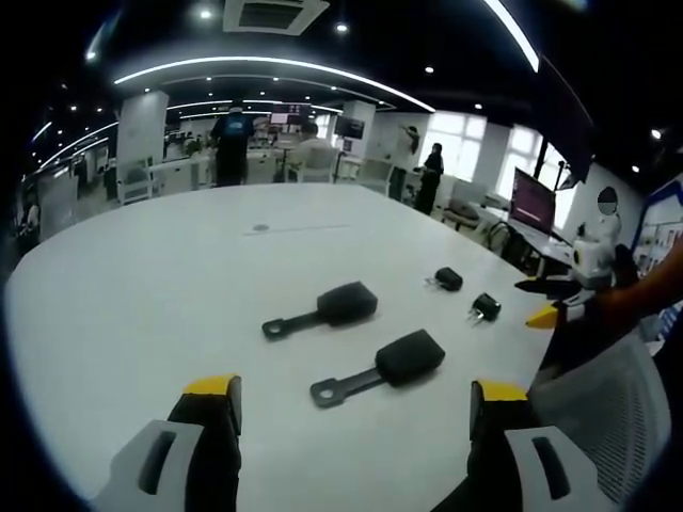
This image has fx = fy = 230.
What's the range from the camera to point x=384, y=342?
Answer:
Roughly 28.1cm
What's the range from the camera to point x=507, y=186?
Answer:
Roughly 349.1cm
What's the range from the camera to point x=501, y=186?
Answer:
Roughly 360.9cm
What's the range from the camera to point x=171, y=373?
Answer:
Roughly 16.9cm
What's the range from the camera to point x=510, y=250?
Answer:
Roughly 85.6cm
What's the range from the camera to point x=353, y=354?
Answer:
Roughly 25.7cm
